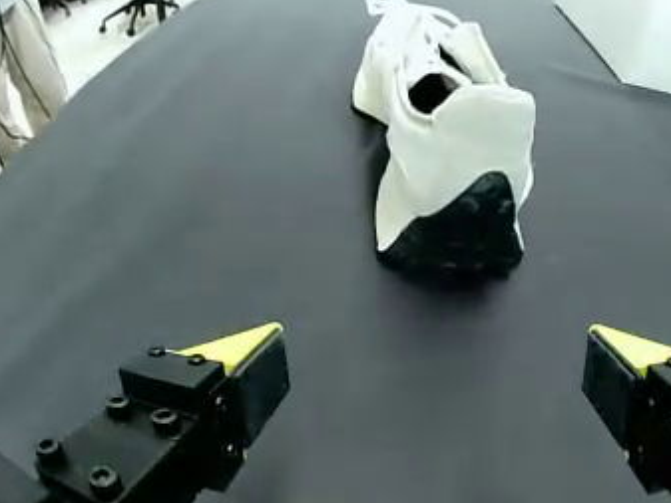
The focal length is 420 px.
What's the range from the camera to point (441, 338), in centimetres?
Close to 21.9 centimetres.
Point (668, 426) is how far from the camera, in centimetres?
Roughly 5.5 centimetres.
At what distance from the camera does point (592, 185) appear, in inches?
It's 11.6 inches away.
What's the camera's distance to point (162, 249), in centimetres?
That's 26.2 centimetres.
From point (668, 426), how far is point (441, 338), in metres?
Best guess: 0.164 metres.
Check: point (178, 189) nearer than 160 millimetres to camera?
No
